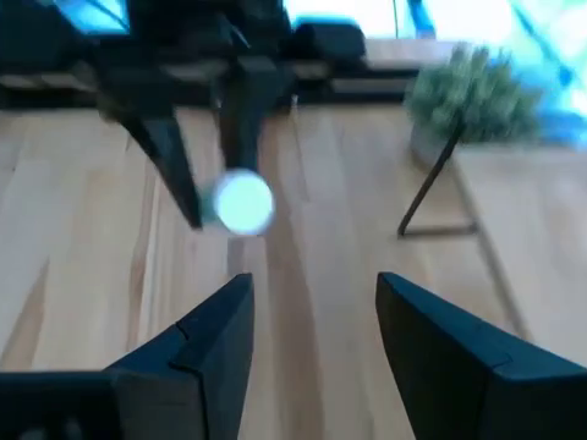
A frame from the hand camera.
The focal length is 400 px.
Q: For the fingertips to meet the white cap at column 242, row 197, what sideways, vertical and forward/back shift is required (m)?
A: left 0.027; up 0.010; forward 0.052
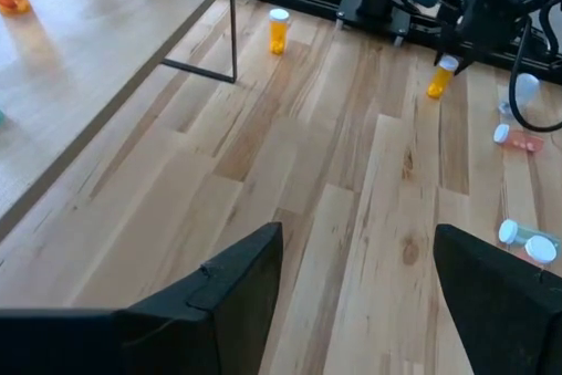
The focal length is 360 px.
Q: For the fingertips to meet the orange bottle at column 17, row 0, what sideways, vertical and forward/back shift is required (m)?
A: left 0.265; up 0.093; forward 0.220
